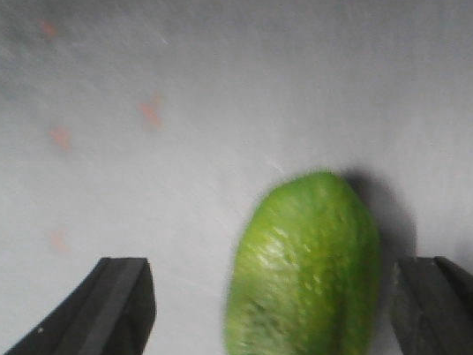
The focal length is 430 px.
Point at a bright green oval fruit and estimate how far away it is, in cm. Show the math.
Pixel: (304, 289)
Edges: (232, 277), (376, 297)
Size in pixels = sqrt((376 - 232)^2 + (297 - 277)^2) = 145 px
Real size ≈ 4.8 cm
Depth = focal length * real size / size in pixels = 430 * 4.8 / 145 = 14.2 cm
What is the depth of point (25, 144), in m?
0.233
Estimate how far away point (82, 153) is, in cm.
22.0
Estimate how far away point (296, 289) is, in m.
0.135
